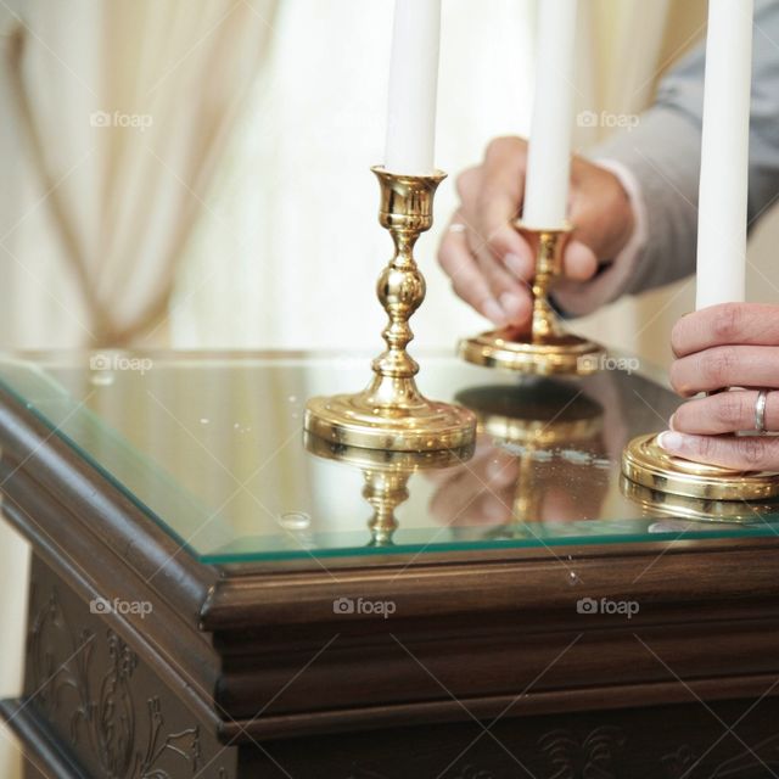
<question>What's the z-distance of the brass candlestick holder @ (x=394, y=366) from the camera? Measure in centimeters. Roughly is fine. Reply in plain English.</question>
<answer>It's roughly 131 cm from the lens.</answer>
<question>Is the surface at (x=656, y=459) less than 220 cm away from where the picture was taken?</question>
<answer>yes</answer>
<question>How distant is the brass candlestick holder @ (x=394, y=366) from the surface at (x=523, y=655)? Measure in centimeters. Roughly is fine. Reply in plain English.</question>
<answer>Close to 23 cm.</answer>
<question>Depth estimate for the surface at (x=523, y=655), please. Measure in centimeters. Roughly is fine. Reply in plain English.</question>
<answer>Depth: 115 cm.</answer>
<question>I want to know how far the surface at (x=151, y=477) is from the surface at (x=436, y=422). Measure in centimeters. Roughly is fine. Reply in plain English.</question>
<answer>roughly 18 cm</answer>
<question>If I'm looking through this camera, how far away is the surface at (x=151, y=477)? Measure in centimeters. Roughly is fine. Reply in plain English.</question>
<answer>Depth: 118 cm.</answer>
